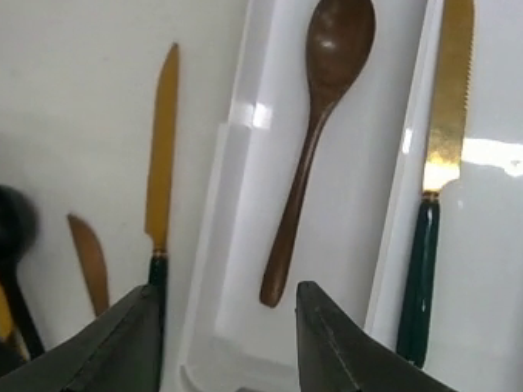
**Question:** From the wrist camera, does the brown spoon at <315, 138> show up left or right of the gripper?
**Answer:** Right

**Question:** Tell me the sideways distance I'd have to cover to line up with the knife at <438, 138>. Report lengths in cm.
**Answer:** Right by 9.6 centimeters

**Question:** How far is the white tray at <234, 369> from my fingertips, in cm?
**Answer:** Roughly 18.0 centimeters

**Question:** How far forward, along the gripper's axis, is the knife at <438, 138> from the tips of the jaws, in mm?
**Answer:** Roughly 132 millimeters

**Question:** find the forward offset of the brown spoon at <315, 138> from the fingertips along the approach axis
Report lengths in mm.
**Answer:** Roughly 144 millimeters

